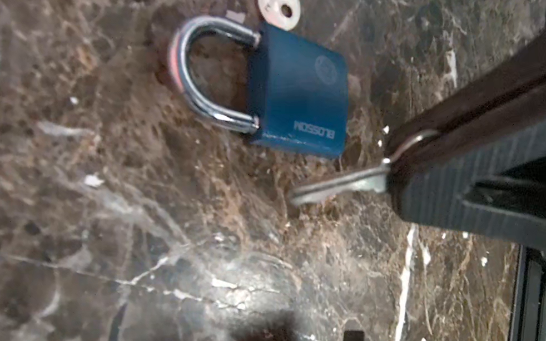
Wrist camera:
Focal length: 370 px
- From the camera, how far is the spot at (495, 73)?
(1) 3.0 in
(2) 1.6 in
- 1
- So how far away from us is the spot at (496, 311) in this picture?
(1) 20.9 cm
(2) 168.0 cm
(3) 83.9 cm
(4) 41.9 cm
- 1
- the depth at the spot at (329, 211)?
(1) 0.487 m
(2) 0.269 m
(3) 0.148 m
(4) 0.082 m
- 3
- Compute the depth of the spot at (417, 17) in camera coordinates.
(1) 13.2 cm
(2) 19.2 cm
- 2
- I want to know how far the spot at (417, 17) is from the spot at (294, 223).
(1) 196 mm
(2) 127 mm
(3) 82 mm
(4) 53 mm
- 2
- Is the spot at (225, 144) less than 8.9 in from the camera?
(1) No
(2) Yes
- 2
